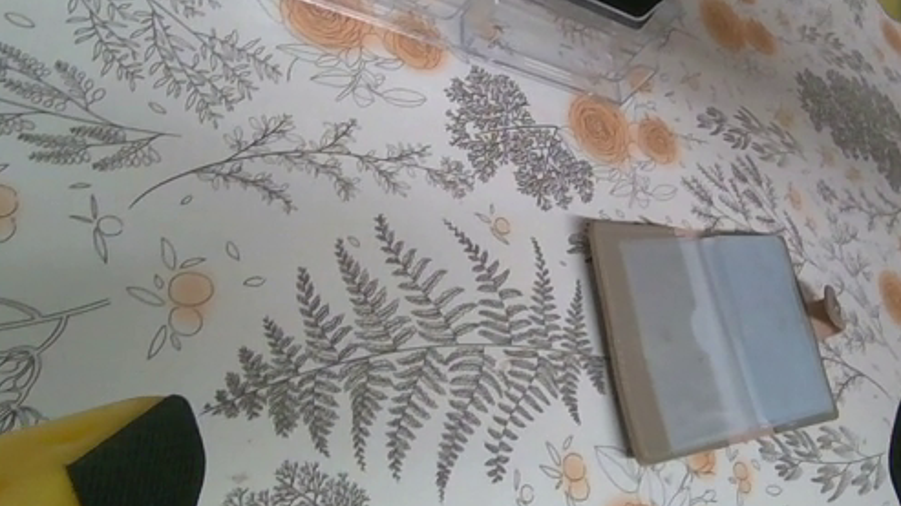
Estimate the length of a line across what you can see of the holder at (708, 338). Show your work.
Actual size ≈ 9.9 cm
Edge pixels: (682, 230), (736, 441)
Apparent size = sqrt((736 - 682)^2 + (441 - 230)^2) = 218 px
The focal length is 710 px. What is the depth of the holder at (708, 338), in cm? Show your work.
Depth = focal length * actual size / apparent size = 710 * 9.9 / 218 = 32.2 cm
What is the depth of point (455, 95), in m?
0.318
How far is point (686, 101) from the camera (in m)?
0.422
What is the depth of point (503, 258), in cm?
29.7
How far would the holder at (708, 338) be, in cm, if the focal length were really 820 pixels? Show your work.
Depth = focal length * actual size / apparent size = 820 * 9.9 / 218 = 37.2 cm
